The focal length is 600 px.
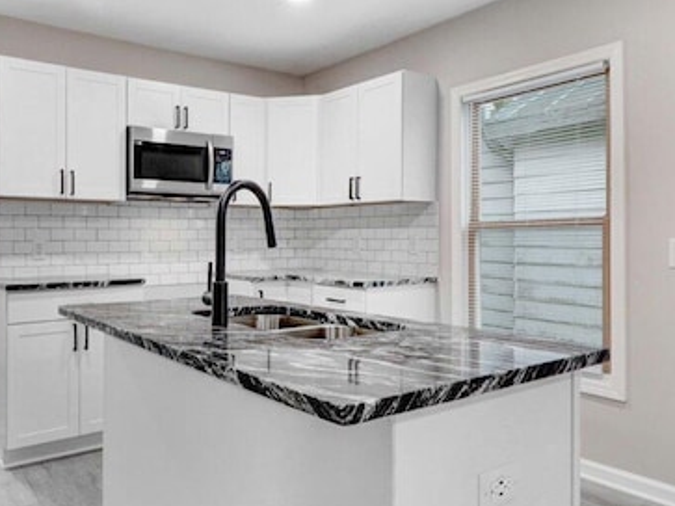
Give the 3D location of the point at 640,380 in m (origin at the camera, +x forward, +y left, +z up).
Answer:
(3.01, -1.35, -0.58)

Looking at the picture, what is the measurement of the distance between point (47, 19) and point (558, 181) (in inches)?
121

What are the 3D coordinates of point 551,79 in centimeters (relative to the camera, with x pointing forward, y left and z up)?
(334, -109, 90)

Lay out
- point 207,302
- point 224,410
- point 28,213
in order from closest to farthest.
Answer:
1. point 224,410
2. point 207,302
3. point 28,213

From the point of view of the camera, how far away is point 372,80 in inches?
154

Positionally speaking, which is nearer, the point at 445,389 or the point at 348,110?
the point at 445,389

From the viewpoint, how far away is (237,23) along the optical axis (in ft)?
12.1

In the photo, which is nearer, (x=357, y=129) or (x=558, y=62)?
(x=558, y=62)

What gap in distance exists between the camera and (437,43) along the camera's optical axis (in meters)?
3.89

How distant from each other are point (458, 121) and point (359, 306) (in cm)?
126

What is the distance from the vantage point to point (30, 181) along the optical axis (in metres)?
3.20

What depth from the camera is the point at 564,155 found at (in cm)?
337

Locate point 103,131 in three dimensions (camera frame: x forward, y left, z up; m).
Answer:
(3.48, 1.42, 0.74)

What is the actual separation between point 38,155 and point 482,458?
2.95m

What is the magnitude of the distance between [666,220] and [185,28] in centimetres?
282

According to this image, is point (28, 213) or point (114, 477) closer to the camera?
point (114, 477)

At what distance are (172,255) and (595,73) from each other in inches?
110

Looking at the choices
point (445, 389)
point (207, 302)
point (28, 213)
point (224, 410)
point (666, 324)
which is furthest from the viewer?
point (28, 213)

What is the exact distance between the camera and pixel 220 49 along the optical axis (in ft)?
13.6

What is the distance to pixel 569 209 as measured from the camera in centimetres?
333

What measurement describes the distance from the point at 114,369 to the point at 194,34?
260cm

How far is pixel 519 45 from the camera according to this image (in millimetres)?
3456

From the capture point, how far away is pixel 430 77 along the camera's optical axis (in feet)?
12.7
